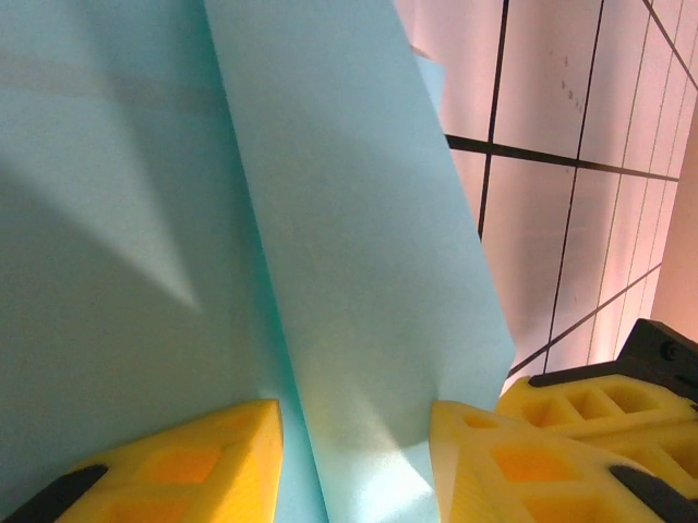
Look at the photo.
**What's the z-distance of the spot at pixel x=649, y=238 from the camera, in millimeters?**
Maybe 425 mm.

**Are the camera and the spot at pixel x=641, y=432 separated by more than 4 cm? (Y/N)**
Y.

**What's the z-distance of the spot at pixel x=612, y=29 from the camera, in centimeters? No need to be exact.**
The spot at pixel x=612, y=29 sits about 22 cm away.

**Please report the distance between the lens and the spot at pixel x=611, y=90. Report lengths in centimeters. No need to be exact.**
Maybe 24 cm.

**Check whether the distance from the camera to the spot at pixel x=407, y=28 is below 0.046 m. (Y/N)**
N.

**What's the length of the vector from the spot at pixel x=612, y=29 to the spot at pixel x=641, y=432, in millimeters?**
About 211 mm apart.

